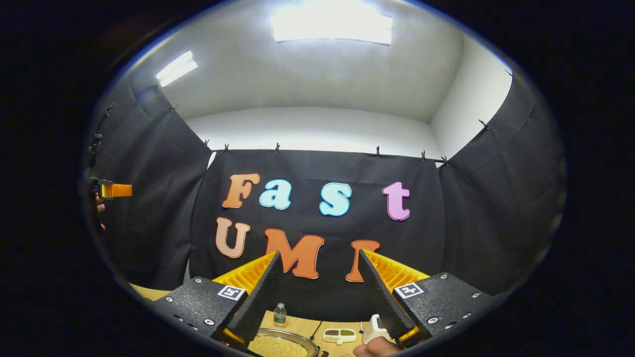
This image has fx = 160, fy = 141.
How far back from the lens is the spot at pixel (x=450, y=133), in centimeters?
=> 171.0 cm
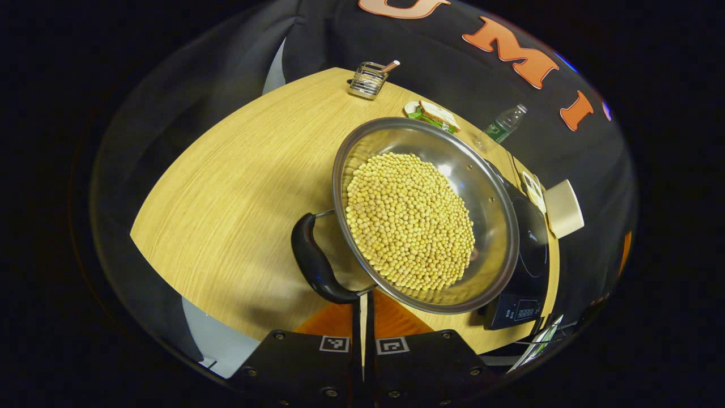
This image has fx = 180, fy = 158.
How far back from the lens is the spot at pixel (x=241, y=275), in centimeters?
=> 13.6 cm
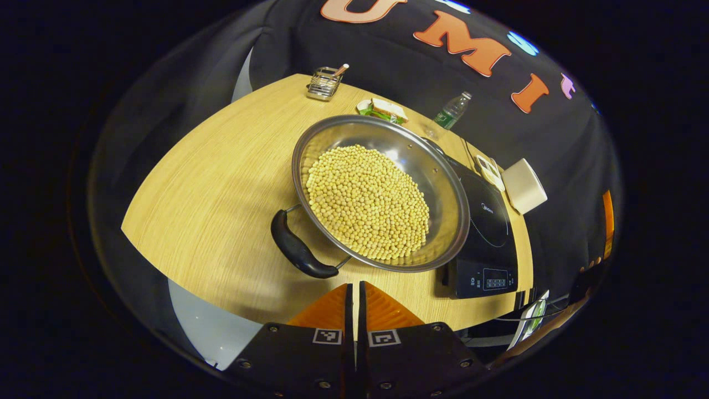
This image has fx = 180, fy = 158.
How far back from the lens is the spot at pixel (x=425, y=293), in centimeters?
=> 21.6 cm
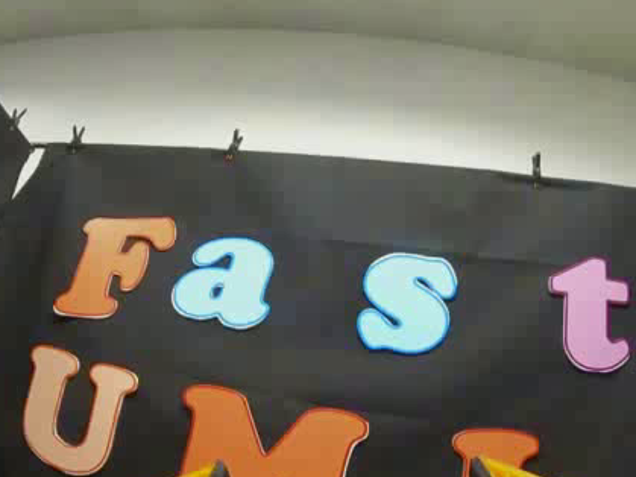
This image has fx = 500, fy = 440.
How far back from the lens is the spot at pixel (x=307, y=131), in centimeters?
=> 235.1 cm
